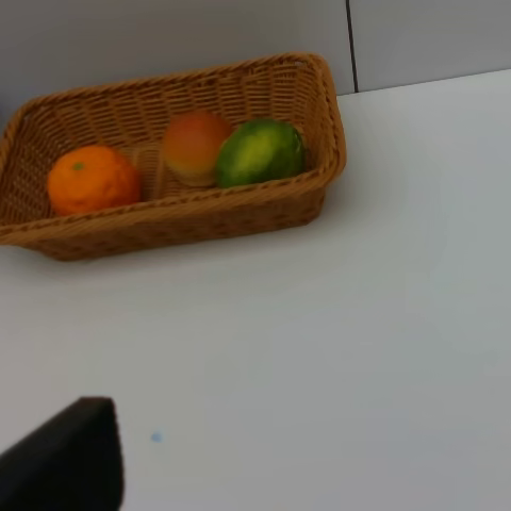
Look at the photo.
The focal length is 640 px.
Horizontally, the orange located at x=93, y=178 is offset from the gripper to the left.
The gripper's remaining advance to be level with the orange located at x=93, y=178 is 39.4 cm.
